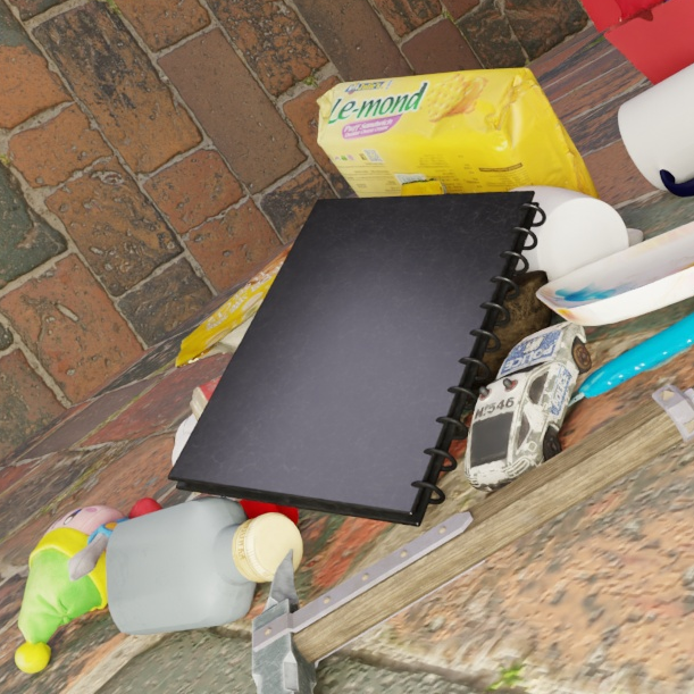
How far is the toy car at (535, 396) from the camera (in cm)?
54.1
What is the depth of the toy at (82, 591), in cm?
77.8
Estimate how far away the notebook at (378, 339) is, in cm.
62.0
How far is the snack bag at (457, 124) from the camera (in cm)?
86.7
